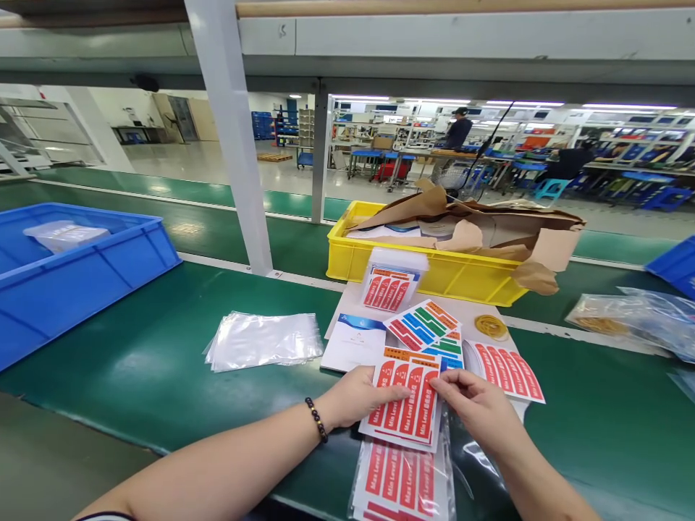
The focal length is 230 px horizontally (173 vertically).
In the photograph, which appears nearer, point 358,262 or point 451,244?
point 451,244

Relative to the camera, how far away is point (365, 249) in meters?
0.515

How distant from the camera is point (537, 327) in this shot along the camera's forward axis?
20.83 inches

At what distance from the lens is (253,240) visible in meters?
0.485

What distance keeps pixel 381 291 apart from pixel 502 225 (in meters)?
0.376

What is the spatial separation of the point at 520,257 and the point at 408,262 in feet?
0.748

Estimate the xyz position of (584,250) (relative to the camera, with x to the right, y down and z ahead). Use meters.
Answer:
(1.052, -0.060, 1.089)

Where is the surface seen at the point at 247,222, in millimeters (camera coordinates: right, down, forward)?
(-207, -104, 451)

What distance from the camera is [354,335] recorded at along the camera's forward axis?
1.401 feet

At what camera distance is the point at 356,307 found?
50.7cm

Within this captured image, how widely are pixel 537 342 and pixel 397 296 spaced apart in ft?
1.010

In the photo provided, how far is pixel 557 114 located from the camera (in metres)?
3.397

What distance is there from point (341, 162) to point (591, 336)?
5.585 m

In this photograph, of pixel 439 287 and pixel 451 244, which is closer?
pixel 451 244

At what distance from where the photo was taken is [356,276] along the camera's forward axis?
59.0 cm

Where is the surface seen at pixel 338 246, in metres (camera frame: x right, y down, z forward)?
(-0.024, -0.043, 0.530)

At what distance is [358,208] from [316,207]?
0.632ft

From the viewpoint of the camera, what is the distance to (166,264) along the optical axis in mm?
563

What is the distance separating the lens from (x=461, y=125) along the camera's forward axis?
3.113 meters

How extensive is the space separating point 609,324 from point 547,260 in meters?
0.354
